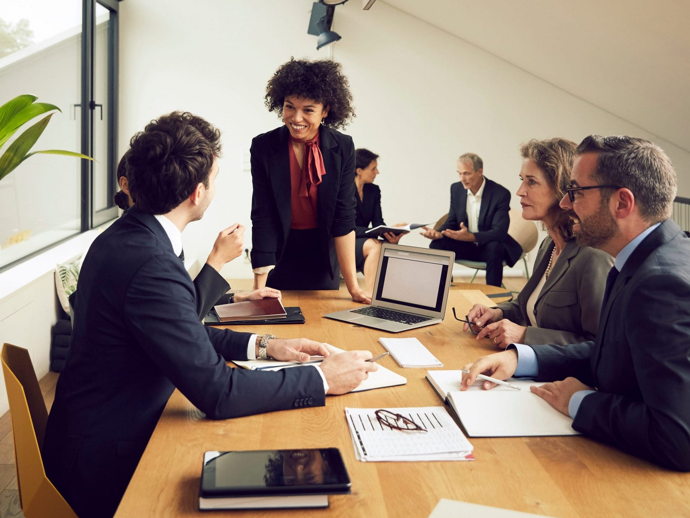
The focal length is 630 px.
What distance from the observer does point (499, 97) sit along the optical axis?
272 inches

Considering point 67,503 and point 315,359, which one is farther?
point 315,359

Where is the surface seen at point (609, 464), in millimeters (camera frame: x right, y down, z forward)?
(499, 386, 1185)

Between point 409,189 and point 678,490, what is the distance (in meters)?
6.03

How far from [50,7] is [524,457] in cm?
474

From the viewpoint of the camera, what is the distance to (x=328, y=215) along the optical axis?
8.93 feet

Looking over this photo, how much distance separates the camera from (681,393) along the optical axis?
1.13 m

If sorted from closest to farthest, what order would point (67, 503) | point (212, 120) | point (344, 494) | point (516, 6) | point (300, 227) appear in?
1. point (344, 494)
2. point (67, 503)
3. point (300, 227)
4. point (516, 6)
5. point (212, 120)

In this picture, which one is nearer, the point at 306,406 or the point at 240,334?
the point at 306,406

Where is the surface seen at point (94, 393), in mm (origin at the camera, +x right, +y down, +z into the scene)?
(-556, 298, 1415)

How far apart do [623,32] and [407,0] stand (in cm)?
258

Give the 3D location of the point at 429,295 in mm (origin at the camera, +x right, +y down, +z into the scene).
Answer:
(311, 134, 2332)

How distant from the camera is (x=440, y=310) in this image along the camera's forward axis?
7.51 ft

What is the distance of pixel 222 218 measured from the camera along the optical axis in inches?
272

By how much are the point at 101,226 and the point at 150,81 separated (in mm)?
1773

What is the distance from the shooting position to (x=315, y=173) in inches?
106

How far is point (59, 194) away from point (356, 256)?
7.84ft

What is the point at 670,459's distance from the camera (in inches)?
44.8

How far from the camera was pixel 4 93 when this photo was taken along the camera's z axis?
3.80 metres

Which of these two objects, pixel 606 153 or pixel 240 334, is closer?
pixel 606 153

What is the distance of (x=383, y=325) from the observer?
216 cm

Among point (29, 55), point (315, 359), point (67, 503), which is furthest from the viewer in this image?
point (29, 55)

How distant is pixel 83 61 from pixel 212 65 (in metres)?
1.50
